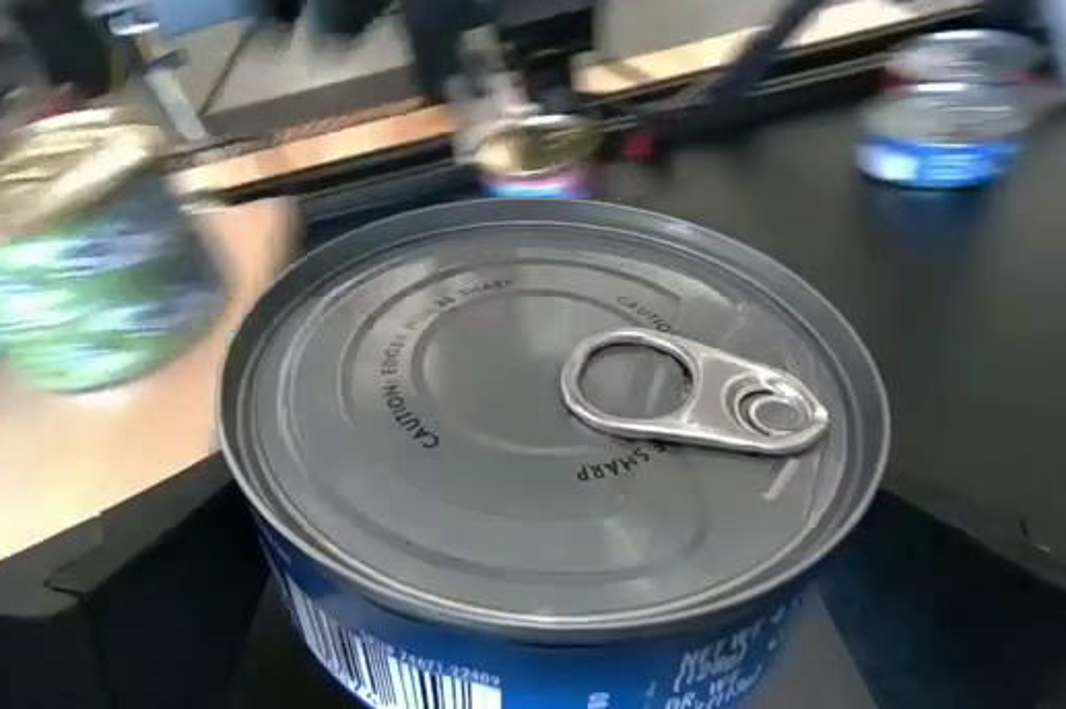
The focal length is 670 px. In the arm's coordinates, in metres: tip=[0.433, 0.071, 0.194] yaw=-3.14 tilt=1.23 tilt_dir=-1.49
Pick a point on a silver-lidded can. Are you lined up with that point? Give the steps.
Silver-lidded can: at (555, 413)
Going straight down, the gripper lands at: (539, 460)
Error right in the image: about 0.005 m
Error up in the image: about -0.012 m, ignoring height (the point only appears above the landing spot because of the viewpoint)
Image right, in the arm's axes = (cos(yaw), sin(yaw)) = (cos(-3.14), sin(-3.14)) = (-1.000, -0.002)
Image up, in the arm's axes = (-sin(yaw), cos(yaw)) = (0.002, -1.000)
Move = error right * image right + error up * image up = 0.005 * (-1.000, -0.002) + (-0.012) * (0.002, -1.000) = (-0.005, 0.012) m
Target = tip + move = (0.433, 0.071) + (-0.005, 0.012) = (0.428, 0.083) m
Length of the move = sqrt((-0.005)^2 + 0.012^2) = 0.013 m
Lined up (within 0.02 m)? 0.013 < 0.02, so yes
